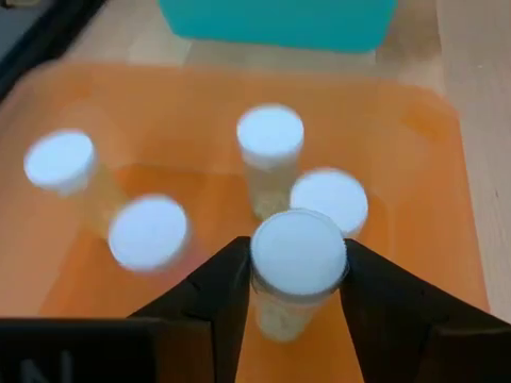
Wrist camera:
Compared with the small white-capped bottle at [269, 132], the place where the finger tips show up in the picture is lower.
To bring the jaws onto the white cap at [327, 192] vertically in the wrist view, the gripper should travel 1.6 centimeters up.
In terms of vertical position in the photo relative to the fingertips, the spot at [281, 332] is further down.
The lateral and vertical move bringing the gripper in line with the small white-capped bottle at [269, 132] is 0.8 centimeters to the left and 3.3 centimeters up.
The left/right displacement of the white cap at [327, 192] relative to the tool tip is 1.1 centimeters to the right.
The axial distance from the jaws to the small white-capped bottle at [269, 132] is 3.7 centimeters.
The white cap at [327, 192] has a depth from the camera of 11.8 centimeters.
